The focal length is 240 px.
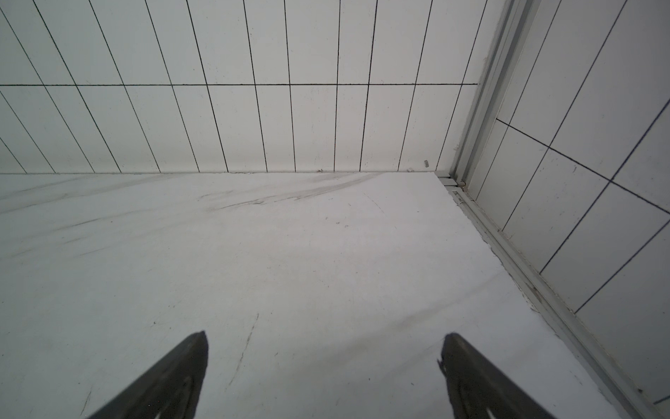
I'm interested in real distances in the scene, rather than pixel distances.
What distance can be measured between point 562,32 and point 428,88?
0.157 meters

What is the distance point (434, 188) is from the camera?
406 millimetres

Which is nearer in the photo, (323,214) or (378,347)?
(378,347)

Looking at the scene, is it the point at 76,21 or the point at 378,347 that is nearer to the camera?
the point at 378,347

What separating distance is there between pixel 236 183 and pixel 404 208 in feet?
0.904

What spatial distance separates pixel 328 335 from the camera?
209 mm

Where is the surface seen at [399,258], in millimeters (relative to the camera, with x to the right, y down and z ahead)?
(74, 53, 282)

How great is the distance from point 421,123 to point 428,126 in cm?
1.4

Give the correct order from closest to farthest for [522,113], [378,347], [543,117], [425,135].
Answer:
[378,347]
[543,117]
[522,113]
[425,135]

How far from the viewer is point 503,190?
0.386 metres

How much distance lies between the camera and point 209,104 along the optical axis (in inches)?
15.52

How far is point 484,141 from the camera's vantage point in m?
0.425

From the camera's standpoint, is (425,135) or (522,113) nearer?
(522,113)

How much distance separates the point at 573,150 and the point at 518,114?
96mm

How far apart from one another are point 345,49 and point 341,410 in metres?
0.408

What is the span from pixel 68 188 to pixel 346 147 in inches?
18.66

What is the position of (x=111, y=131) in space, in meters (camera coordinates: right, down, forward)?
(-0.399, -0.130, 0.407)

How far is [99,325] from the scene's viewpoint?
0.204 metres

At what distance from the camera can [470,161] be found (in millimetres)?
451

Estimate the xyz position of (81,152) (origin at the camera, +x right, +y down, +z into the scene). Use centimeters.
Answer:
(-47.4, -10.0, 42.3)

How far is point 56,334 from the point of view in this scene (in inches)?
7.74

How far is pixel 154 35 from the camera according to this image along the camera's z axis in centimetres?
33.9

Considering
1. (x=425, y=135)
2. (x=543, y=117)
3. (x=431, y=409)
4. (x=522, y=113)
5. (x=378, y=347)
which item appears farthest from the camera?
(x=425, y=135)
